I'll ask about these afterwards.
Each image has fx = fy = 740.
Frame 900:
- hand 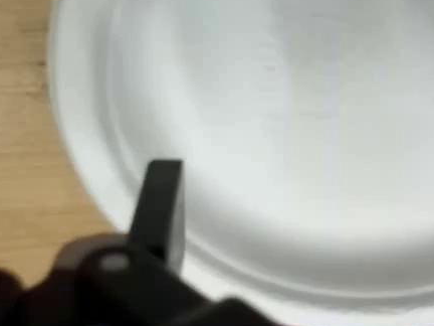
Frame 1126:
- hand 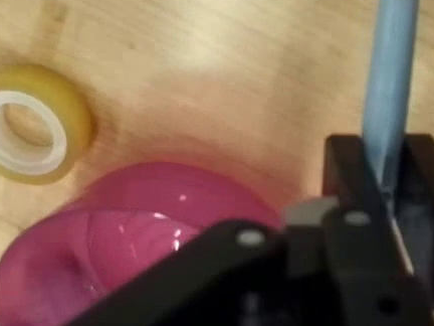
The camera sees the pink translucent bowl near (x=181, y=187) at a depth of 10.2 inches.
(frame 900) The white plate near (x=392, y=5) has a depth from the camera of 6.8 inches.
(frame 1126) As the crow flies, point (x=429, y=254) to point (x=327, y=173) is 1.1 inches.
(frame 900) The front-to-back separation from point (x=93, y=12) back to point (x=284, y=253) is 1.7 inches.
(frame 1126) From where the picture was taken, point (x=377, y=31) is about 5.8 inches away.
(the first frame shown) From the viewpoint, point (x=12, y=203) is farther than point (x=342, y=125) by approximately 1.3 inches.
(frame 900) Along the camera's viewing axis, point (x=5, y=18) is 7.4 inches out.
